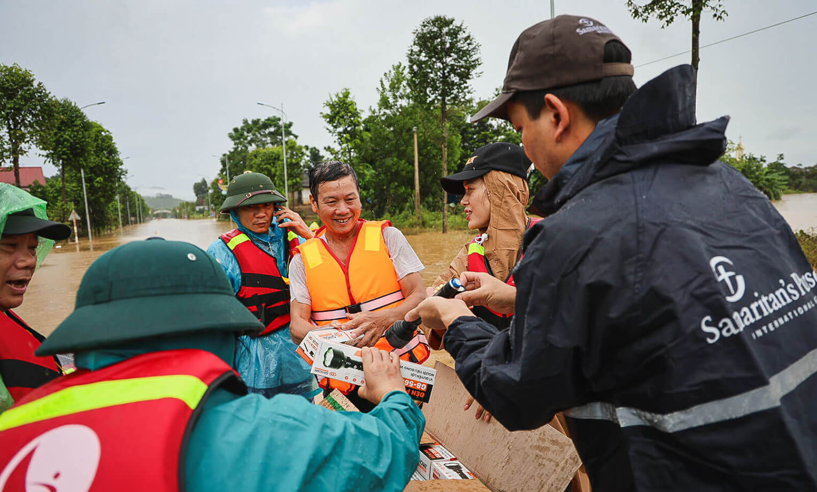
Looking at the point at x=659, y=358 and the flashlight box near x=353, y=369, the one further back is the flashlight box near x=353, y=369.
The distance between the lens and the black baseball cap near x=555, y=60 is 33.6 inches.
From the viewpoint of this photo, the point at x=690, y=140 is 29.3 inches away.
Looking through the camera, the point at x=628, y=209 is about 28.9 inches away.
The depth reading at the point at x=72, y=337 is 27.7 inches.
